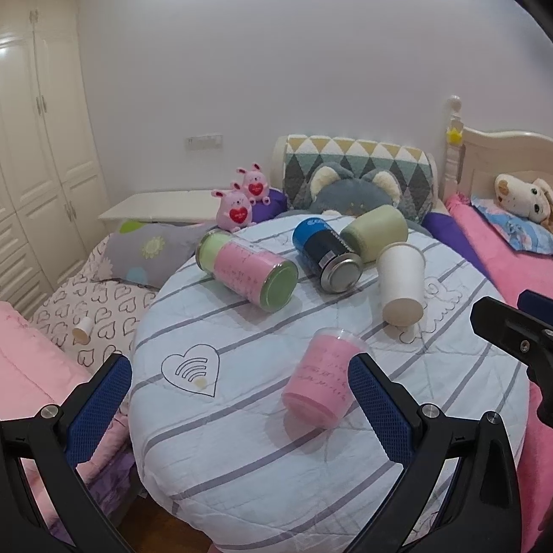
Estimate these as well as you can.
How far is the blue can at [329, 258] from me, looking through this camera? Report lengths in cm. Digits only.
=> 31.4
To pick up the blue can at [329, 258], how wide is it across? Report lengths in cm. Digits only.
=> 5.9
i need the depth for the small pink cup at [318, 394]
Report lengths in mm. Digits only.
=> 177
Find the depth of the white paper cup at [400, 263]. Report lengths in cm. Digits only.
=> 27.8
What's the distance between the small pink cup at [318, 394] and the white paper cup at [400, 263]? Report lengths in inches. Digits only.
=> 8.0
